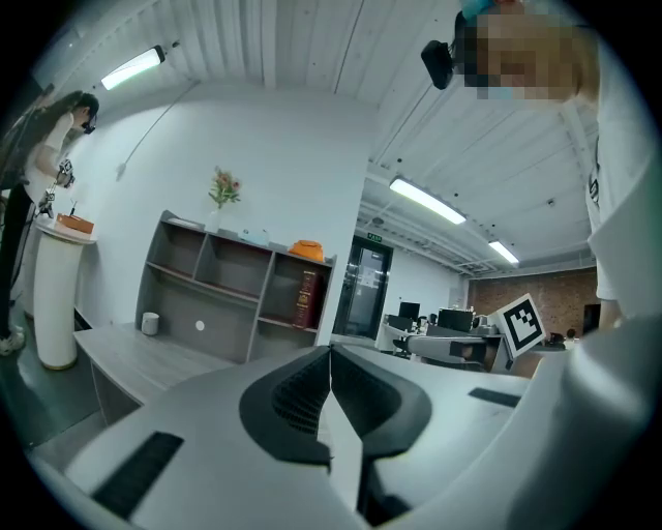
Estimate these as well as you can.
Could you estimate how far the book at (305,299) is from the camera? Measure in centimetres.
57.7 cm.
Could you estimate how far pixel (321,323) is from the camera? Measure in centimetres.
62.1 cm.
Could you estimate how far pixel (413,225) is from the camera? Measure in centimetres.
285.5 cm.
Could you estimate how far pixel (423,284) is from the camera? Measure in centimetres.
396.1 cm.
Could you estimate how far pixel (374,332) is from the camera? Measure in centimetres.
363.6 cm.
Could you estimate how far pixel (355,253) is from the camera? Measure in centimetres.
378.9 cm.
